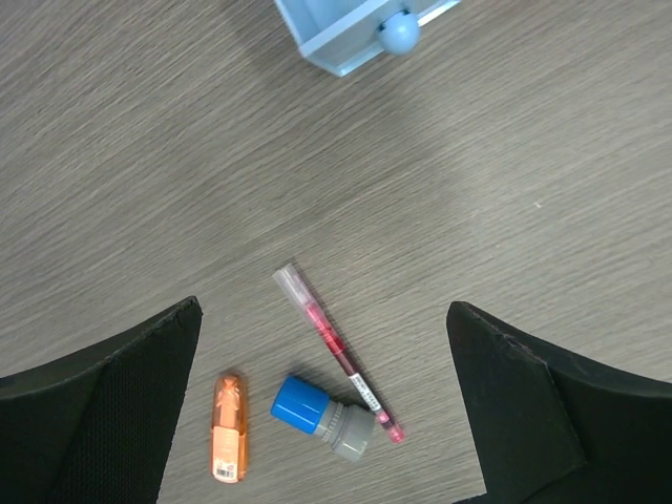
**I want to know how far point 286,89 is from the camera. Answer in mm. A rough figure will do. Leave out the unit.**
232

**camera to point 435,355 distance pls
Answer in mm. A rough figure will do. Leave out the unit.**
263

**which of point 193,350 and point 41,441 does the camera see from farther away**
point 193,350

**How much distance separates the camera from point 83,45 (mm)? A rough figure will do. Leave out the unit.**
241

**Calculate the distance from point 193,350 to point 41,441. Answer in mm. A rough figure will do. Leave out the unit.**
76

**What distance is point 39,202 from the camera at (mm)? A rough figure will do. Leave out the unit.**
274

